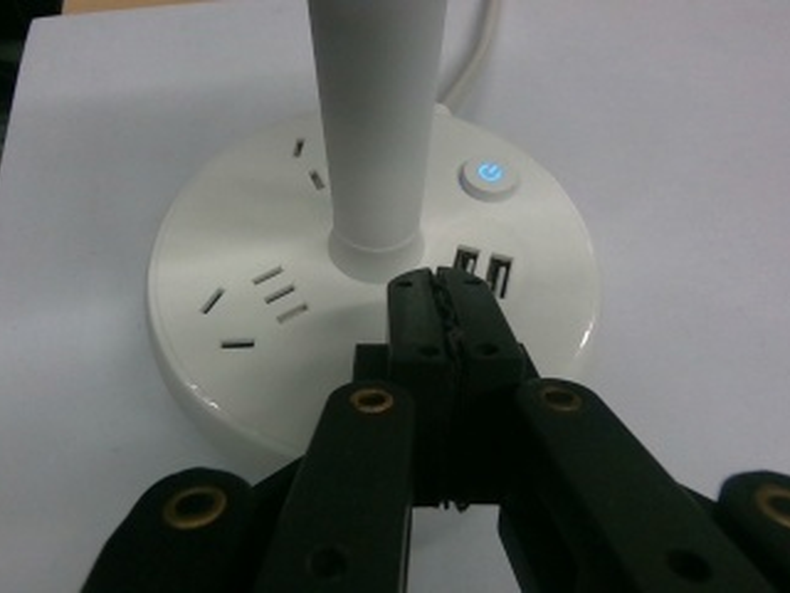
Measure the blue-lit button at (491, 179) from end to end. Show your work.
Physical size ~ 1.6 cm
Edges: (460, 179), (517, 179)
Size in the image = 517 - 460 = 57 px
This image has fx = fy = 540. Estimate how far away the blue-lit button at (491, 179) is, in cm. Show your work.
Distance = focal length * physical size / size in the image = 540 * 1.6 / 57 = 15.2 cm
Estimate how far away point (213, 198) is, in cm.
14.8
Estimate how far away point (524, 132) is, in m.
0.211
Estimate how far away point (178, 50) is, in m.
0.235
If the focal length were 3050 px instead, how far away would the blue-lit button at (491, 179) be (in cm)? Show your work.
Distance = focal length * physical size / size in the image = 3050 * 1.6 / 57 = 85.6 cm
